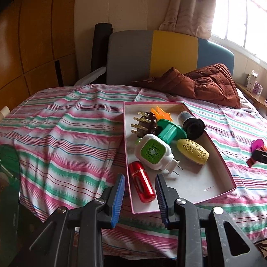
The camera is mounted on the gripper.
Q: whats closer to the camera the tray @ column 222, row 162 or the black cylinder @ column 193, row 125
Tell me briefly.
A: It looks like the tray is nearer.
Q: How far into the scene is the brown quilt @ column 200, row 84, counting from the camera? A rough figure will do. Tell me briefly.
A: It's about 50 cm away.
